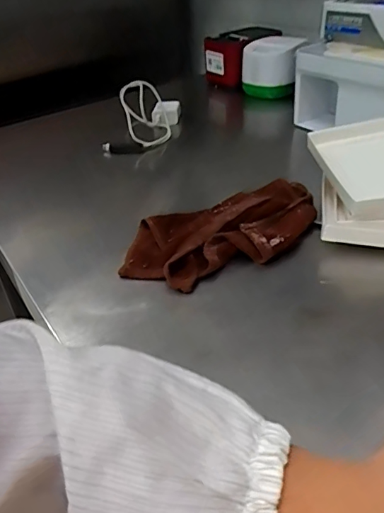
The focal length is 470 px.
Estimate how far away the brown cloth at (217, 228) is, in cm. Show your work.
Endpoints: (117, 271), (317, 212)
Real size ≈ 25.8 cm
Size in pixels = √((317 − 117)² + (271 − 212)²) = 209 px
Distance = focal length × real size ÷ size in pixels = 470 × 25.8 ÷ 209 = 58.0 cm
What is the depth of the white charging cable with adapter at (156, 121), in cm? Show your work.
Endpoints: (104, 154), (178, 101)
Real size ≈ 17.8 cm
Size in pixels = √((178 − 104)² + (154 − 101)²) = 91 px
Distance = focal length × real size ÷ size in pixels = 470 × 17.8 ÷ 91 = 91.9 cm
